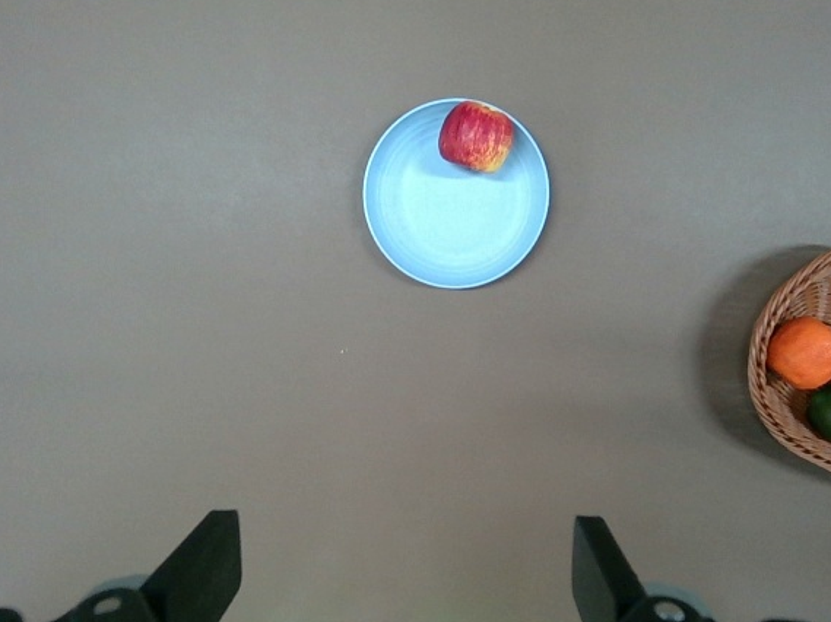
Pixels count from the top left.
Prompt: how far away is the blue plate from the camera in this shot
(in meters) Digits only.
Response: 0.625

Prompt: For a 0.1 meters opening, is the apple narrow enough?
Response: Yes

Prompt: How far is the blue plate located at (x=441, y=221) to the apple located at (x=475, y=137)? (in meters) Digits only.
Response: 0.107

Prompt: distance from camera to the apple? (in meters) Digits only.
Response: 0.545

